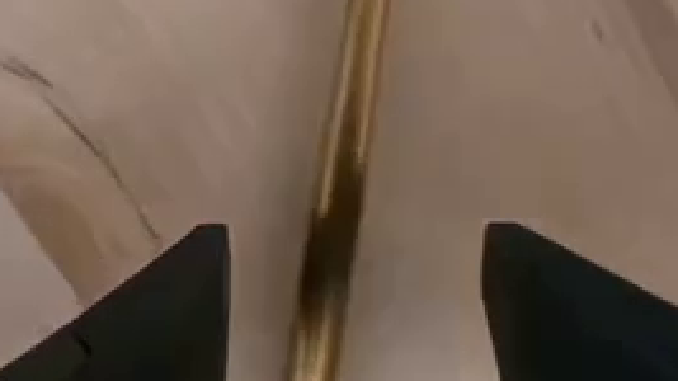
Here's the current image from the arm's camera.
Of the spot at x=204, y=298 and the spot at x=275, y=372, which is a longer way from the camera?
The spot at x=275, y=372

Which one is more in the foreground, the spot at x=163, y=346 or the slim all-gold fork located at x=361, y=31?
The spot at x=163, y=346

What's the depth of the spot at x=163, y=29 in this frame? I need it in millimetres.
Approx. 113 millimetres

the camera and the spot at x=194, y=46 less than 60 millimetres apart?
No

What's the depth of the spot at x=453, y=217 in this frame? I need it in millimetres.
Approx. 119 millimetres

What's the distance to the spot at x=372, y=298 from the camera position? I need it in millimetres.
Approx. 120 millimetres

